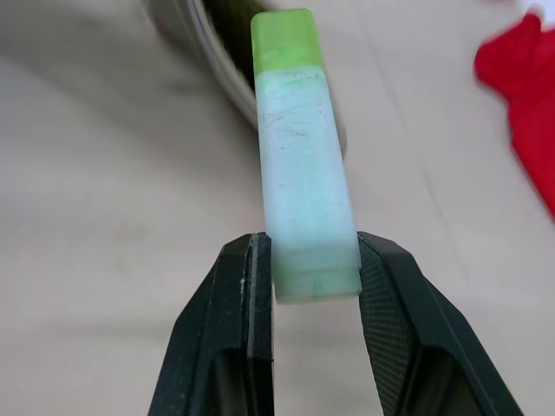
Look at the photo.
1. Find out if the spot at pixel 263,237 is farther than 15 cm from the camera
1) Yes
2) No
2) No
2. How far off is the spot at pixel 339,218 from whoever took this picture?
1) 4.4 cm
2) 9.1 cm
2) 9.1 cm
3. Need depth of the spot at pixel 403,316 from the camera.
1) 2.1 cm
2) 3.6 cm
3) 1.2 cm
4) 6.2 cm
4) 6.2 cm
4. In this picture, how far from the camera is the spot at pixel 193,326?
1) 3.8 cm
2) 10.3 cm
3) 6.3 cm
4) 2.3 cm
3) 6.3 cm
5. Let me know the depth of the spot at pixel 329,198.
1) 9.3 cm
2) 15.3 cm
1) 9.3 cm
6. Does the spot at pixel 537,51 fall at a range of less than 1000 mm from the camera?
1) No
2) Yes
2) Yes
